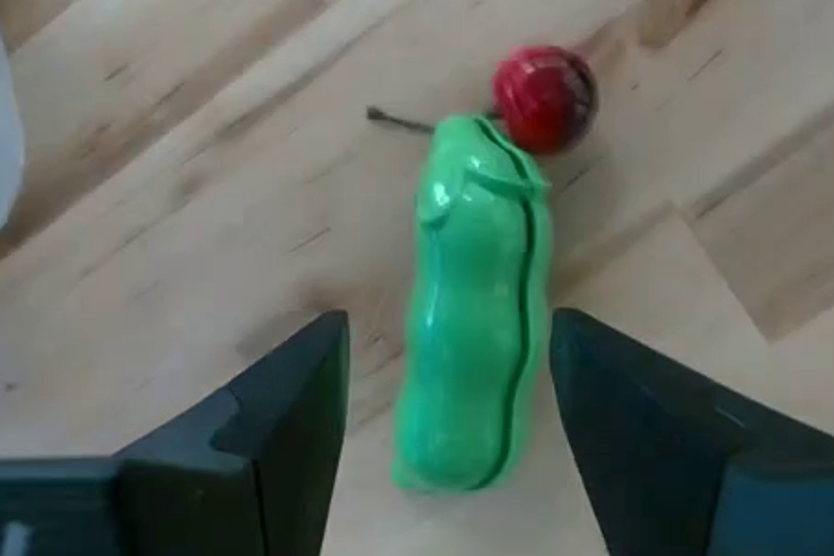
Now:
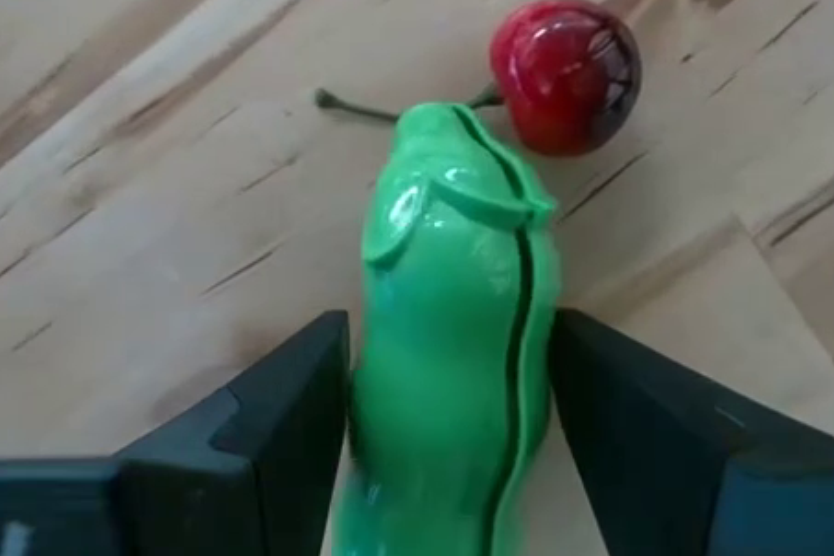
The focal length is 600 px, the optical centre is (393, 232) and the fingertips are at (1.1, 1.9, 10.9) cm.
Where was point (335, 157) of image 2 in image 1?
[382, 155]
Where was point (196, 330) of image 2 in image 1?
[278, 283]
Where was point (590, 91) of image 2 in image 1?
[563, 110]
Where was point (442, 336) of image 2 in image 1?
[473, 275]
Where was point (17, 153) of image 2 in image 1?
[140, 154]
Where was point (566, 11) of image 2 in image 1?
[545, 56]
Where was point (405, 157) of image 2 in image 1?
[444, 152]
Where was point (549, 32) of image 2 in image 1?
[534, 70]
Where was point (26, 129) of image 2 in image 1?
[148, 136]
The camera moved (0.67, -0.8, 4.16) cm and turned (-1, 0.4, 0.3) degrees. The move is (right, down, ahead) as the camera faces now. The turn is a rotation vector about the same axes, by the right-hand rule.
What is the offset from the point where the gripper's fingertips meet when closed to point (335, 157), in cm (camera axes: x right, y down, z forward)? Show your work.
Match in image 1: (382, 155)
Lens distortion: small
With the camera's turn undone = (382, 155) rotated by (1, -0.4, -0.3) degrees = (377, 144)
Parallax in x = 377 - 335 = 42 px
Pixels from centre = 377 - 393 = -16 px
Depth = (focal length · move right - pixels from centre · move ahead) / parallax = (600 · 0.67 - (-16) · 4.16) / 42 = (402 - (-66.56)) / 42 = 468.56 / 42 = 11.2 cm
Right of the camera = (x - centre x) · depth / focal length = (335 - 393) · 11.2 / 600 = -1.1 cm
Down from the camera = (y - centre y) · depth / focal length = (157 - 232) · 11.2 / 600 = -1.4 cm
Offset = (right, down, depth) - fingertips = (-1.1, -1.4, 11.2) - (1.1, 1.9, 10.9) = (-2.2, -3.3, 0.3) cm
Would closing now pinch that exact spot? no
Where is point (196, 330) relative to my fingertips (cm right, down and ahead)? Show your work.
Match in image 1: (278, 283)
Lens distortion: small
With the camera's turn undone = (278, 283) rotated by (1, -0.4, -0.3) degrees = (274, 273)
Parallax in x = 274 - 196 = 78 px
Pixels from centre = 274 - 393 = -119 px
Depth = (focal length · move right - pixels from centre · move ahead) / parallax = (600 · 0.67 - (-119) · 4.16) / 78 = (402 - (-495.04)) / 78 = 897.04 / 78 = 11.5 cm
Right of the camera = (x - centre x) · depth / focal length = (196 - 393) · 11.5 / 600 = -3.8 cm
Down from the camera = (y - centre y) · depth / focal length = (330 - 232) · 11.5 / 600 = 1.9 cm
Offset = (right, down, depth) - fingertips = (-3.8, 1.9, 11.5) - (1.1, 1.9, 10.9) = (-4.9, 0.0, 0.6) cm
Would closing now pinch that exact spot? maybe
